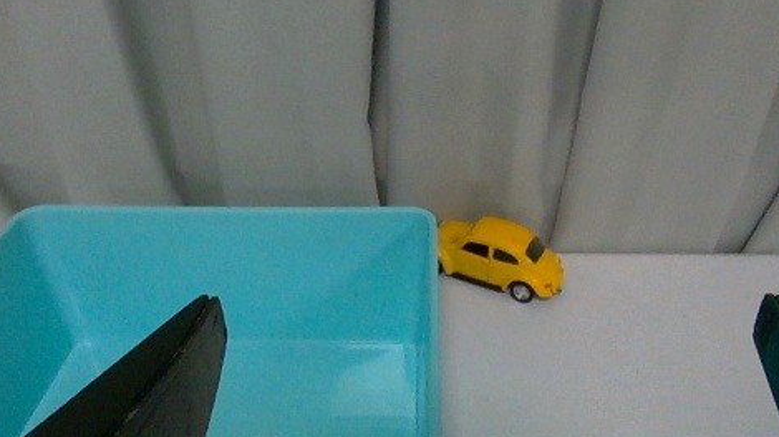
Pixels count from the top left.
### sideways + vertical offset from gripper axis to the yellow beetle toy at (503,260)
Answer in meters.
0.048 to the right, then 0.217 down

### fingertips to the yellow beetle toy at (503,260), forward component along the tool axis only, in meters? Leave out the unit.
0.283

